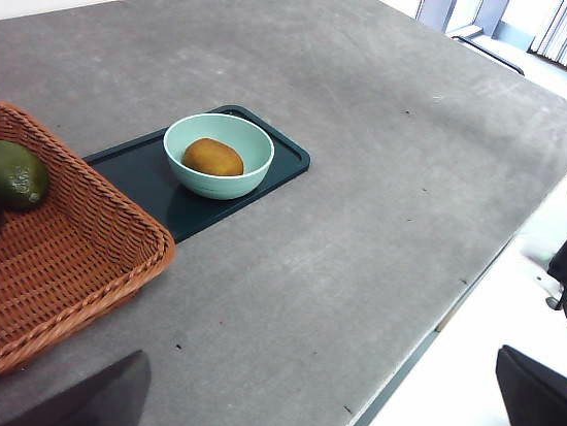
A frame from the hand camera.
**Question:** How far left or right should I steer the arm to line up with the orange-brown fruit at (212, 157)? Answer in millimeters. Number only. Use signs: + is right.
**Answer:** -128

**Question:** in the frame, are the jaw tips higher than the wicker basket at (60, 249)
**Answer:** no

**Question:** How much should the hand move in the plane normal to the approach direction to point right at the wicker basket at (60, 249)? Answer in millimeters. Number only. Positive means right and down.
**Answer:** -252, 86

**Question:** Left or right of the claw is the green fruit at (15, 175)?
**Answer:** left

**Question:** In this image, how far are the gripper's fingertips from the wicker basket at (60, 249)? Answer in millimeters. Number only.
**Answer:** 409

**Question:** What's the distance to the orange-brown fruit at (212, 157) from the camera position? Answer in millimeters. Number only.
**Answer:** 528

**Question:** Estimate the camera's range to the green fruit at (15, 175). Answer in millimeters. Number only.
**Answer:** 432

